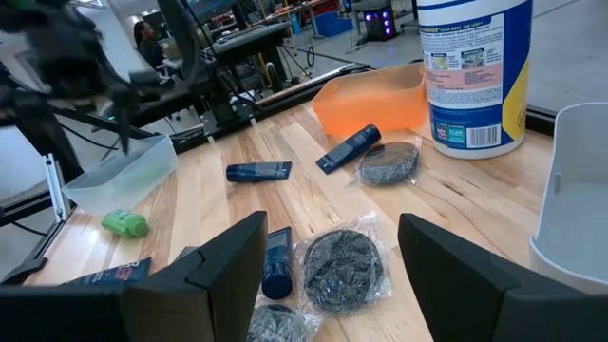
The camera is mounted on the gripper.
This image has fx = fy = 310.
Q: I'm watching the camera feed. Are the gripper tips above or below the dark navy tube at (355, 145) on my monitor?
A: In the 2D image, the gripper tips are below the dark navy tube at (355, 145).
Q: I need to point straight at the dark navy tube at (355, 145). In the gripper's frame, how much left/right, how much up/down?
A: Move the gripper 65 mm right and 68 mm down.
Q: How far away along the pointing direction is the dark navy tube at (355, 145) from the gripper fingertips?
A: About 350 mm.
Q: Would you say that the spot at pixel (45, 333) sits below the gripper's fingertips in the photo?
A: Yes.
